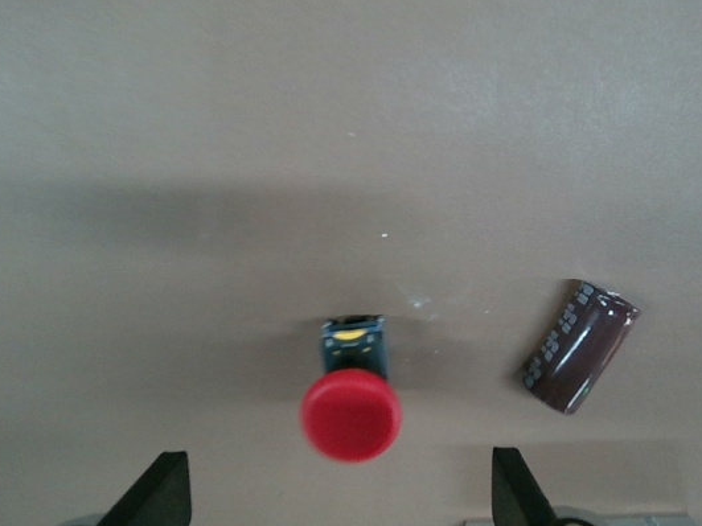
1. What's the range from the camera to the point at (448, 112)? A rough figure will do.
About 0.24 metres
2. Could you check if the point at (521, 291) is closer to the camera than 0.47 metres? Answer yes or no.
Yes
